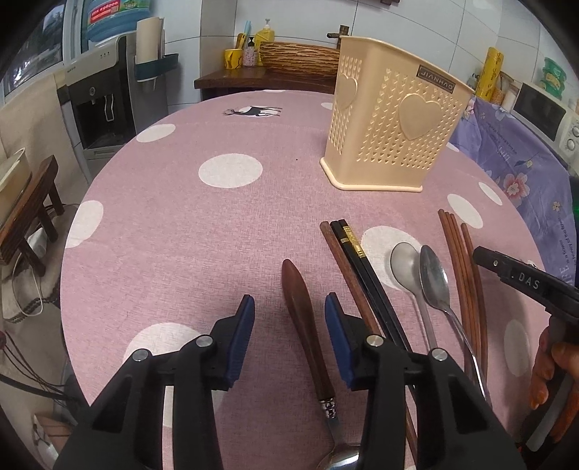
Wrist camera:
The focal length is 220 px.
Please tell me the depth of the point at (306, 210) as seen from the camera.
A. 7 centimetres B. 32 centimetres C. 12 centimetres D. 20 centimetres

D

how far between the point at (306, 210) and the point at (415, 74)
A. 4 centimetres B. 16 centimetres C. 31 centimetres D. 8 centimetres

B

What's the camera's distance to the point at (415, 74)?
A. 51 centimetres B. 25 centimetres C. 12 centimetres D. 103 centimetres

C

